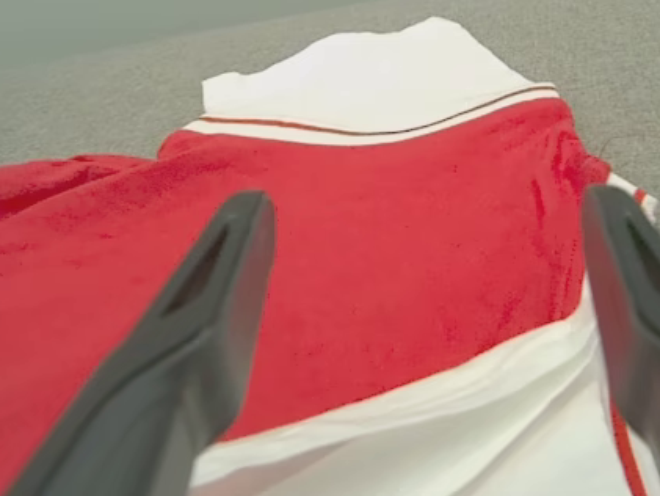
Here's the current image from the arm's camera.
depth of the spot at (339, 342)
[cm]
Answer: The camera is 24.4 centimetres from the spot at (339, 342).
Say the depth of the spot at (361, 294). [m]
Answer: About 0.254 metres.
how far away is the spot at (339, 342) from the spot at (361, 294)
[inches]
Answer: Looks like 0.7 inches.
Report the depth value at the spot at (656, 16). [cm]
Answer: The depth is 34.8 centimetres.
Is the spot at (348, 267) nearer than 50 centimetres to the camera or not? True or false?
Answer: True
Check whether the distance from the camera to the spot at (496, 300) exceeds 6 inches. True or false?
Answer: True
